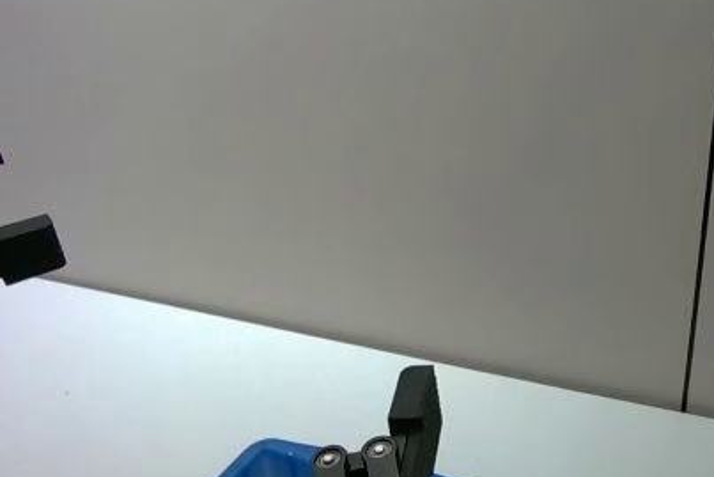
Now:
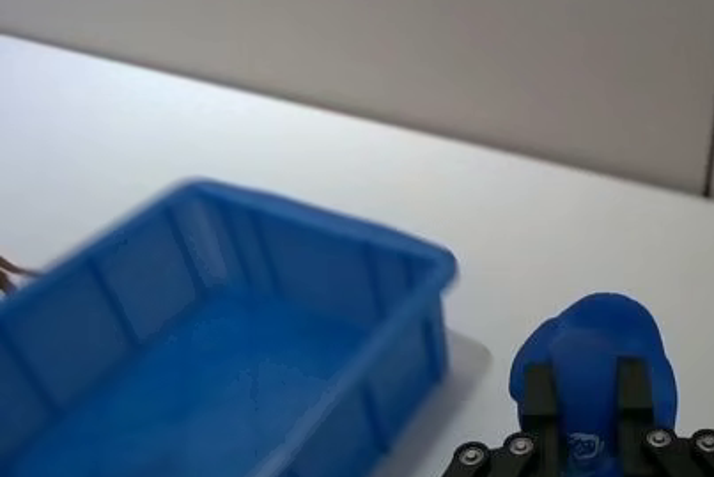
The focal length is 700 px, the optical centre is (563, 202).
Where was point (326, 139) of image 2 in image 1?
[342, 370]
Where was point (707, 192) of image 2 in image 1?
[684, 407]
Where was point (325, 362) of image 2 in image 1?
out of view
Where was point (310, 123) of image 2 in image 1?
[325, 354]
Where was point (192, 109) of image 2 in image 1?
[209, 344]
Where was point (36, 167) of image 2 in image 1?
[66, 415]
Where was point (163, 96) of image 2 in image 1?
[178, 331]
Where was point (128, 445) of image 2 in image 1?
out of view
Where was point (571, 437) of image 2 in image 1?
out of view
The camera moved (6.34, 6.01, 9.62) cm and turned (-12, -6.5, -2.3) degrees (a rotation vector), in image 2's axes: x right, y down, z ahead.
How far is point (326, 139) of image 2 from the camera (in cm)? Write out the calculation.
In image 1: (342, 370)
Lens distortion: small
Corrected for the turn = (342, 370) rotated by (12, 6.5, 2.3) degrees = (428, 211)
Shift in x = 428 − 326 = 102 px
Pixels from centre = 428 − 563 = -135 px
Depth = (focal length × move right − pixels from centre × move ahead) / shift = (700 × 6.34 − (-135) × 9.62) / 102 = (4438 − (-1298.7)) / 102 = 5736.7 / 102 = 56.2 cm
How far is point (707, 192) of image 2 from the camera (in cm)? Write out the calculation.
In image 1: (684, 407)
Lens distortion: small
Corrected for the turn = (684, 407) rotated by (12, 6.5, 2.3) degrees = (756, 264)
Shift in y = 264 − 192 = 72 px
Pixels from centre = 264 − 202 = 62 px
Depth = (focal length × move down − pixels from centre × move ahead) / shift = (700 × 6.01 − 62 × 9.62) / 72 = (4207 − 596.44) / 72 = 3610.56 / 72 = 50.1 cm
